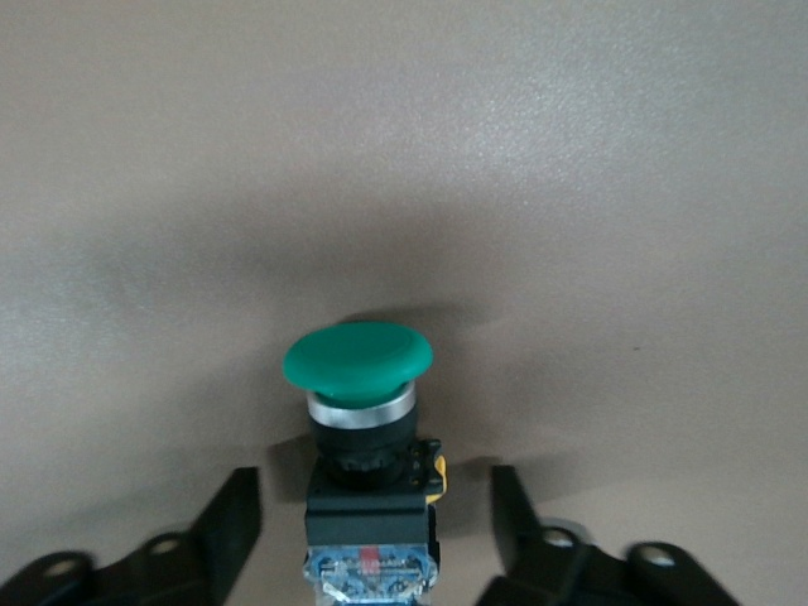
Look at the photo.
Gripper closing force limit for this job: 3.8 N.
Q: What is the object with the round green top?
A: A push button switch
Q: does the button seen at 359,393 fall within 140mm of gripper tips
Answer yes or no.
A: yes
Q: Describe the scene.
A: A push button switch with a green mushroom-shaped cap sits near the bottom centre, between two black gripper fingers. Behind it is a plain greyish-beige surface with soft shadows and a slight sheen.
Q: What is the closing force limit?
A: 3.8 N
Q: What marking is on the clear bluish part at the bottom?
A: A small red patch
